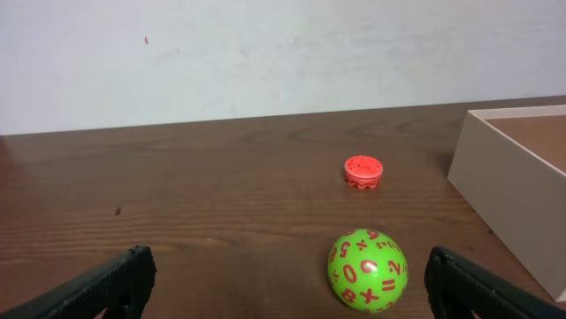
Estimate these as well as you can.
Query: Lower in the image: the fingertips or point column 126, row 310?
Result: Point column 126, row 310.
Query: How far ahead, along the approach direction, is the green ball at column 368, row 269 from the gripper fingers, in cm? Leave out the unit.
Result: 8.5
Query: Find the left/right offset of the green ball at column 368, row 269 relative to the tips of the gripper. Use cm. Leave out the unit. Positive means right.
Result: +6.2
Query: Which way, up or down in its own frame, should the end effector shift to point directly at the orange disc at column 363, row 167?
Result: down
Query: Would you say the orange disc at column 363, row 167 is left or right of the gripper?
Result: right
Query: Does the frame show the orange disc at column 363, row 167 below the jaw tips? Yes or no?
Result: No.
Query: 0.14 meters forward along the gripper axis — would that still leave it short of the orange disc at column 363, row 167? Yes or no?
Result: Yes.
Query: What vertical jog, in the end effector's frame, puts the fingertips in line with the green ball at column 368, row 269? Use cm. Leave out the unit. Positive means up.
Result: -9.5
